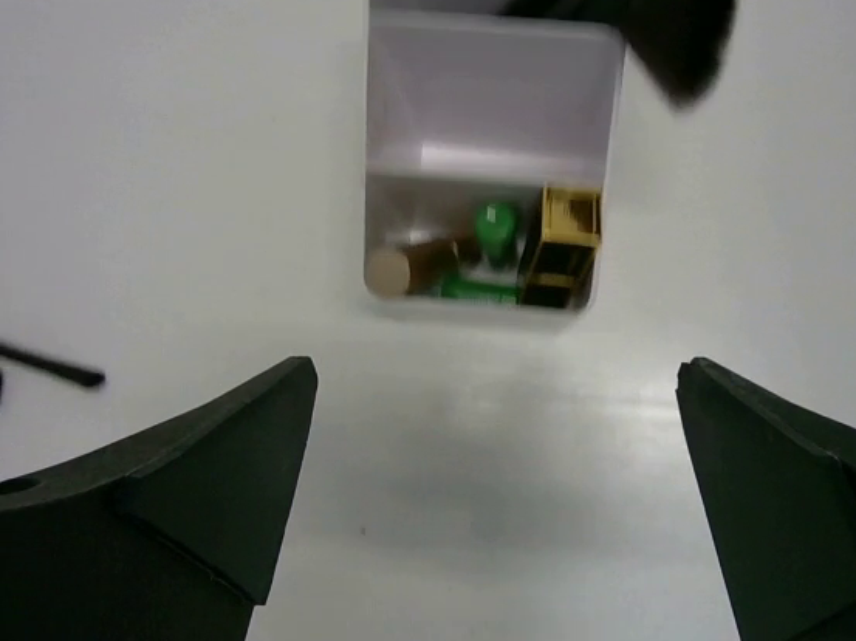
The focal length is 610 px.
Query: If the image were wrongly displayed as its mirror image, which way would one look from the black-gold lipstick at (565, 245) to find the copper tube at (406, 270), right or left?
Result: Right
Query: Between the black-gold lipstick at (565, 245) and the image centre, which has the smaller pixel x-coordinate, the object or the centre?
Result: The centre
